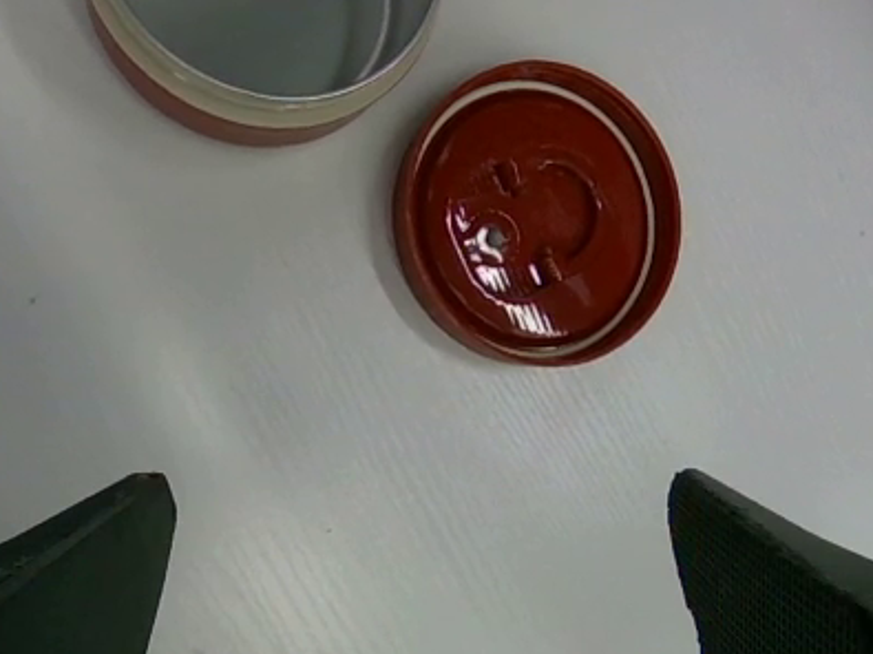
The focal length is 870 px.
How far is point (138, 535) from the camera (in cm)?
13.4
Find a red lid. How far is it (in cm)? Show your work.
Position in the image: (535, 188)
Edges: (537, 62), (537, 363)
Size in pixels = 363 - 62 = 301 px
Physical size: about 11.6 cm
Depth = focal length * physical size / size in pixels = 870 * 11.6 / 301 = 33.5 cm
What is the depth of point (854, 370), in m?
0.40
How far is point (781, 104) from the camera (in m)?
0.38
